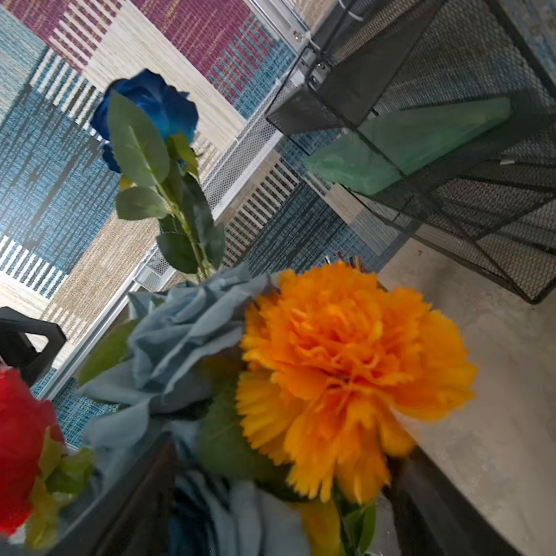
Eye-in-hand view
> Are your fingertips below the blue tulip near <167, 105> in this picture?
Yes
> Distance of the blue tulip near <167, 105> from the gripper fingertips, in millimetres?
216 millimetres
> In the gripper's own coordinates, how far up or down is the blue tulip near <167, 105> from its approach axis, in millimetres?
Up: 89 millimetres
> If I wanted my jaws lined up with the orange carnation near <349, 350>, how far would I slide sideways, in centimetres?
Right: 1.8 centimetres
